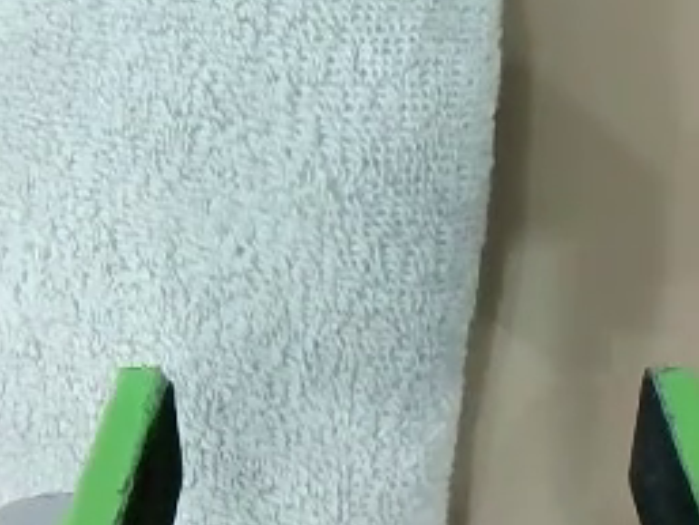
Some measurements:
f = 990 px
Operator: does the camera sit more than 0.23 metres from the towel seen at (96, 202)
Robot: No.
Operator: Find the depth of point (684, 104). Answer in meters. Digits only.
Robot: 0.150
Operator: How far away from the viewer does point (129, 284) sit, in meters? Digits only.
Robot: 0.173
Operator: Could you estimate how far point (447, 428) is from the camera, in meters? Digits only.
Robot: 0.166
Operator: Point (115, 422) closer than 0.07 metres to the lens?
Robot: No.
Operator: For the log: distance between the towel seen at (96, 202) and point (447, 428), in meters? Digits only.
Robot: 0.072
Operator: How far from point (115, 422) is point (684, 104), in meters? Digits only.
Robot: 0.099
